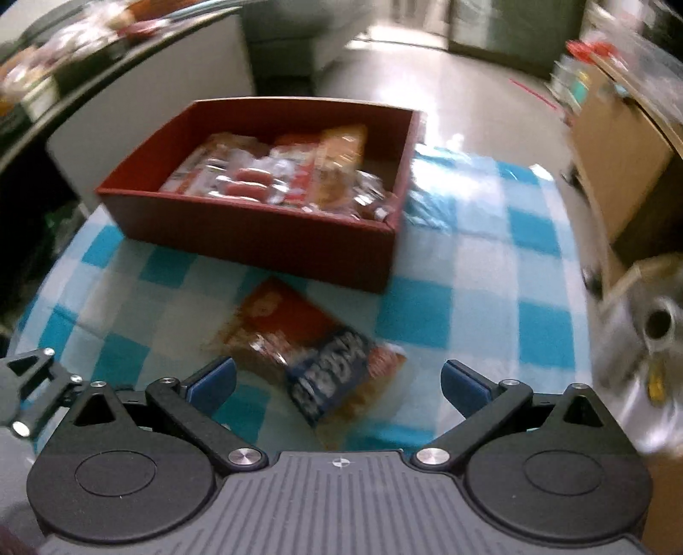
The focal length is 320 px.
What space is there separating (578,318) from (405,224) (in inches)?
7.01

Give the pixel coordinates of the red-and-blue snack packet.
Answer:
(314,354)

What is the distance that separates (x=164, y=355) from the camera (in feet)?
0.72

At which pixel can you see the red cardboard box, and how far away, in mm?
(256, 239), 225 mm

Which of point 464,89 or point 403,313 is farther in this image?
point 464,89

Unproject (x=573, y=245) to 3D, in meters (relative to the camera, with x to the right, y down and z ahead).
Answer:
(0.236, -0.045, 0.259)

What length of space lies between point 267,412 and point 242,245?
0.12 meters

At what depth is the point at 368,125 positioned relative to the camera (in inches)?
11.90

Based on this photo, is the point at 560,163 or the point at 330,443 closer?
the point at 330,443

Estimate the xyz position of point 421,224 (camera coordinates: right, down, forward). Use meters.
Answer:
(0.072, -0.060, 0.278)

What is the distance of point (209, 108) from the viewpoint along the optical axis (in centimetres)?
32.9

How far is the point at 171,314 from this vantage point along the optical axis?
23.7 cm

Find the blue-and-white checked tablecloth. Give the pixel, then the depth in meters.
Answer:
(478, 273), 0.246 meters

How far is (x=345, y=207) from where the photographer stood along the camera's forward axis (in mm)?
250

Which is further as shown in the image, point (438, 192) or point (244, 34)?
point (244, 34)

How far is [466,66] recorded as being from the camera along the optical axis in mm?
1178

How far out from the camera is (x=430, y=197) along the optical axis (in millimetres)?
298

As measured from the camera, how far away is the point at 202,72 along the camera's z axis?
552mm

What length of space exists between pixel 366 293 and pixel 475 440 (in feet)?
0.60

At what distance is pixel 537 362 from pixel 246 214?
0.773 feet
